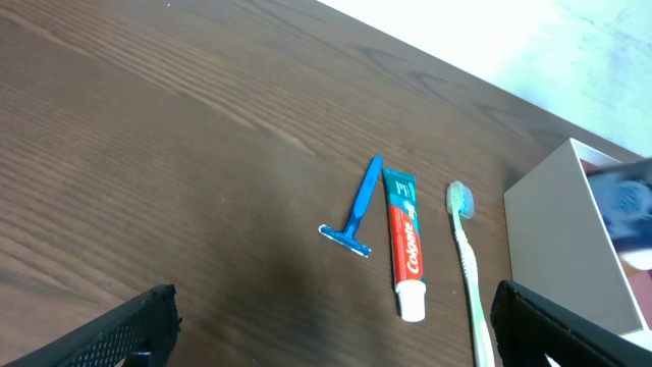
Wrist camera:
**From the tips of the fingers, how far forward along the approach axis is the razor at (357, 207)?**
Still 17.7 cm.

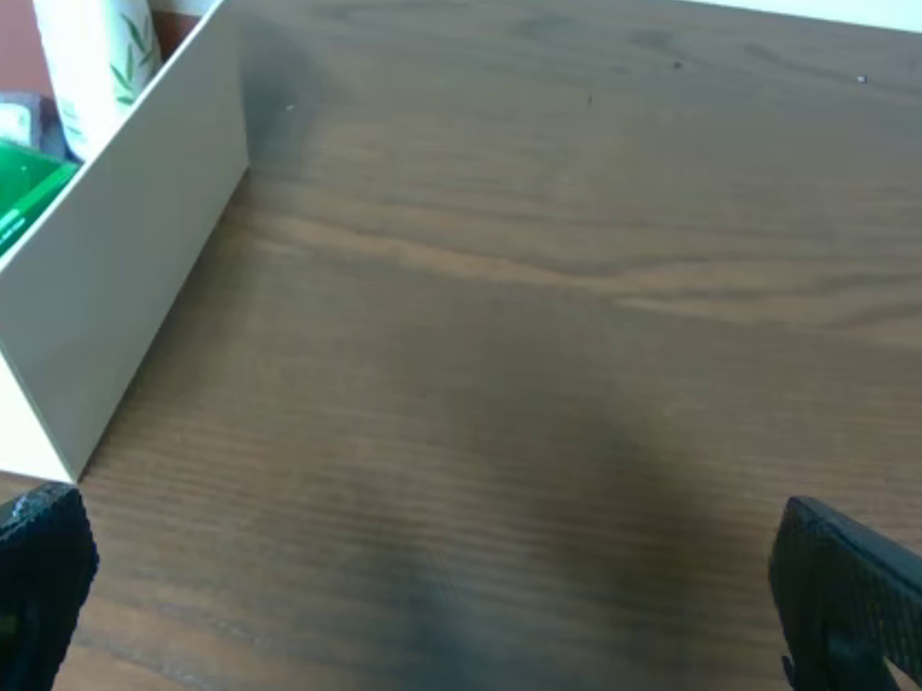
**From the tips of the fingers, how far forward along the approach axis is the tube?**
Still 21.2 cm.

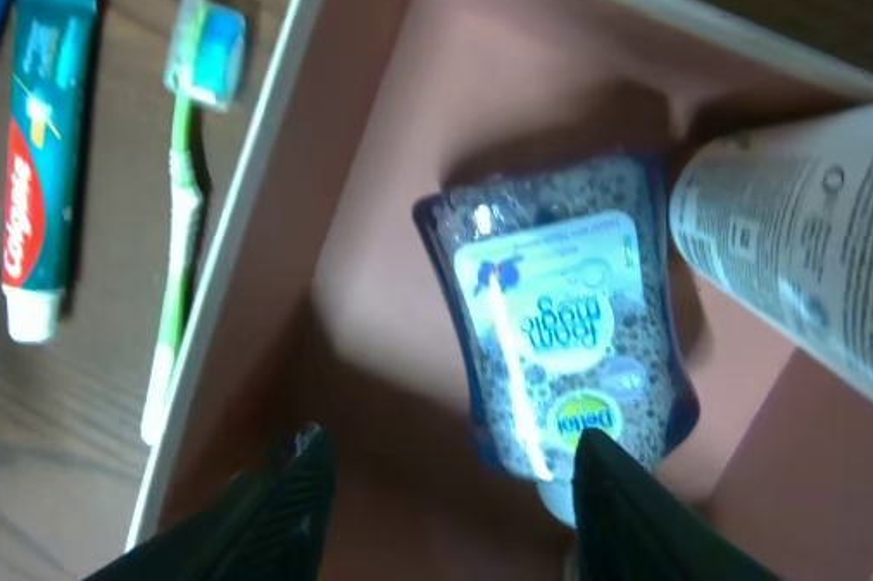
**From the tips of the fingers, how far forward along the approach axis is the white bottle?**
Still 0.8 cm.

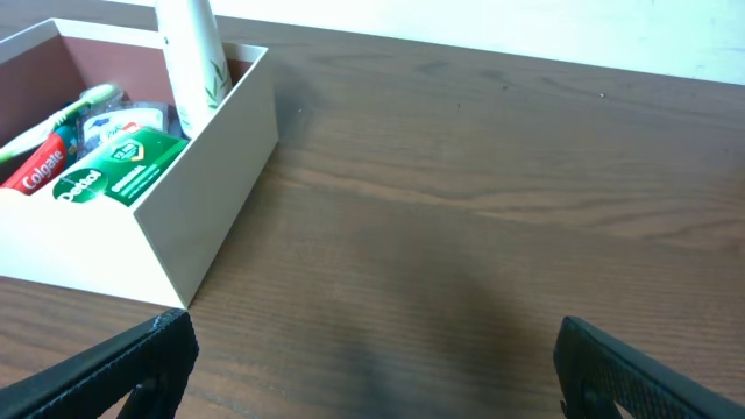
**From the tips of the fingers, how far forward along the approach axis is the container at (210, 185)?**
Still 15.8 cm.

